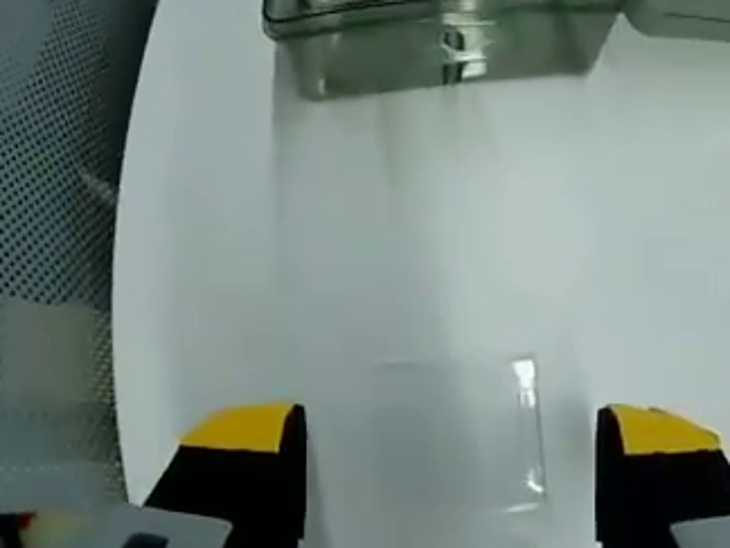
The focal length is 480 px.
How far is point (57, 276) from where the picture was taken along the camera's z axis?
0.551 feet

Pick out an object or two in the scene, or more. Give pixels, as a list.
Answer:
- flat clear divider (465,515)

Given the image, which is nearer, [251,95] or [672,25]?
[672,25]

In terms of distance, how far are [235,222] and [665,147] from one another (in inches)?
6.18

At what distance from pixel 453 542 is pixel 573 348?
71 millimetres

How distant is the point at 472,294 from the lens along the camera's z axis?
14.4 cm

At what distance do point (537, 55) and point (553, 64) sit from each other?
0.42 inches

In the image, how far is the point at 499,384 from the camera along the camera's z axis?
0.449ft

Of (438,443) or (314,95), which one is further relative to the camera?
(314,95)

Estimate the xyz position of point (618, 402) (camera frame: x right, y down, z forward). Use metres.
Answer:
(0.076, 0.043, 0.129)

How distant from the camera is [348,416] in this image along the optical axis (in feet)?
0.465

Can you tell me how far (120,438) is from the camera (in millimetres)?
152

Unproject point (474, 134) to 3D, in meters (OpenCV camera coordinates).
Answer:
(0.037, -0.048, 0.155)

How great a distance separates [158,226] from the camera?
0.166m

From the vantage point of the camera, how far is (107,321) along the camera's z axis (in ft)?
0.591

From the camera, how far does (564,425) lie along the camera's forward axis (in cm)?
13.1

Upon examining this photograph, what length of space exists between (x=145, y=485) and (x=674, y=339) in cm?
18.6

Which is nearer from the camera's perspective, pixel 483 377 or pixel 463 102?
pixel 483 377
